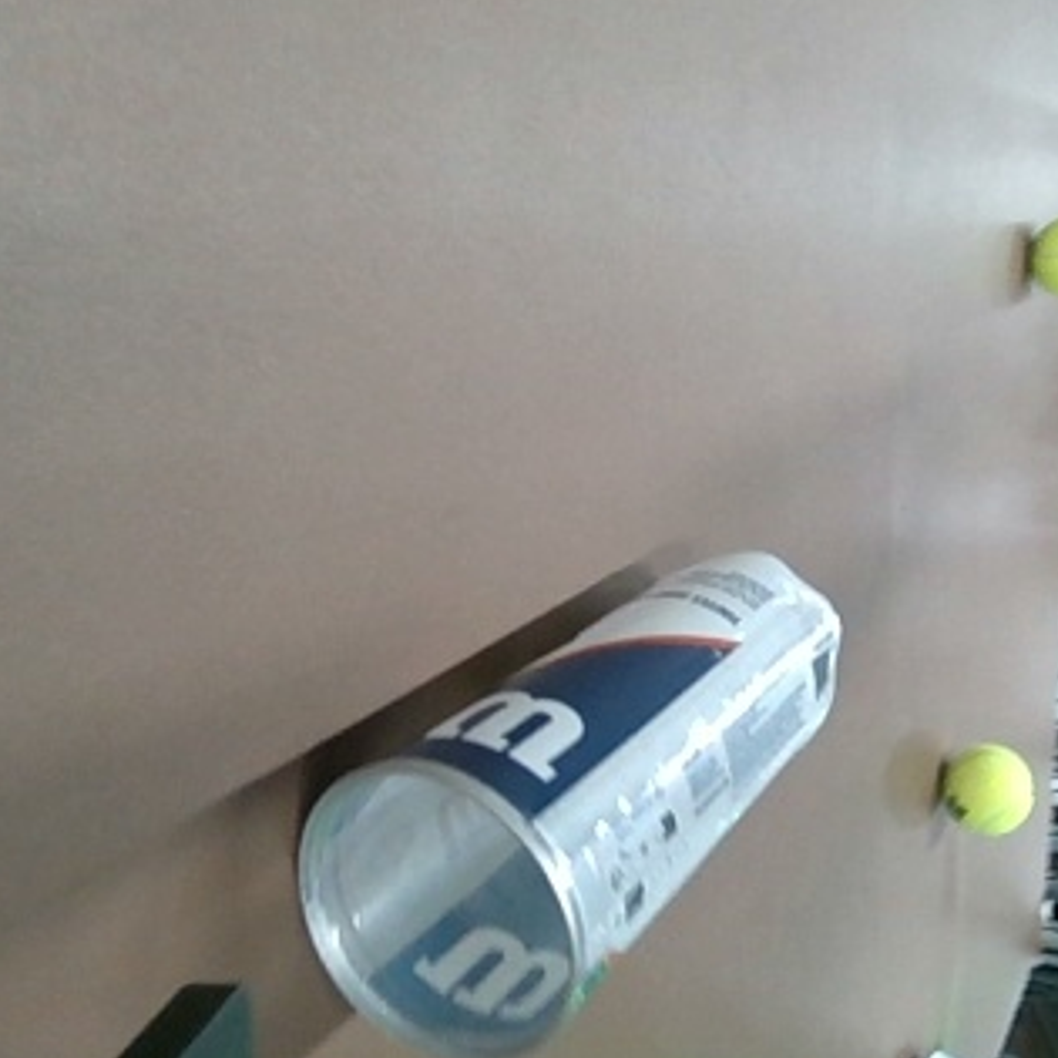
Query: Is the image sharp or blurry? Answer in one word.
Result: blurry
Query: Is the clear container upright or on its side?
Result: on its side
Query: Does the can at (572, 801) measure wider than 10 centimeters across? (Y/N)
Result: N
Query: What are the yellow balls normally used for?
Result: playing tennis
